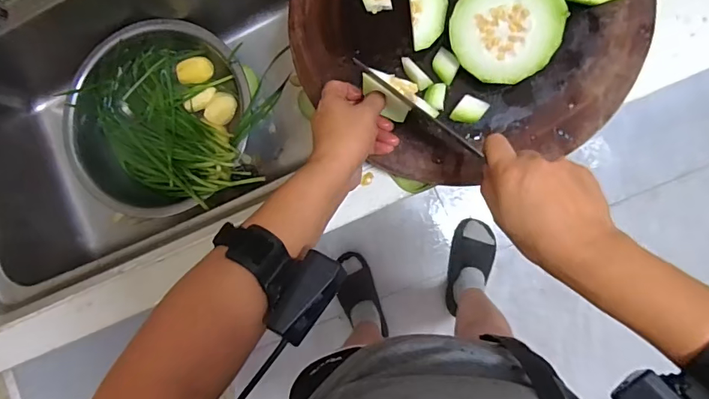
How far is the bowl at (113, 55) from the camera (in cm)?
76.0
